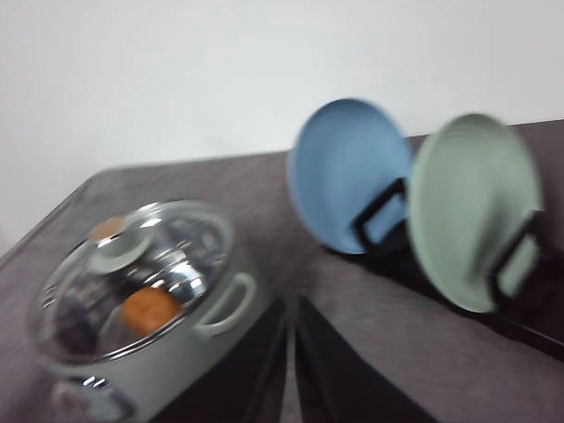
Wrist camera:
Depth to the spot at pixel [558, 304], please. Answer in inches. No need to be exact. ~17 inches
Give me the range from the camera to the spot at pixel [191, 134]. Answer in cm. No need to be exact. ~95 centimeters
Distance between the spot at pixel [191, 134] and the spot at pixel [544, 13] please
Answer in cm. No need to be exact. ~69 centimeters
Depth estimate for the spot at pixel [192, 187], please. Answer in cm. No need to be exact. ~89 centimeters
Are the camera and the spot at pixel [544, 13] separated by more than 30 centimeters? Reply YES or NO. YES
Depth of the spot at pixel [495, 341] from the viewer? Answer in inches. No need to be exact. ~17 inches
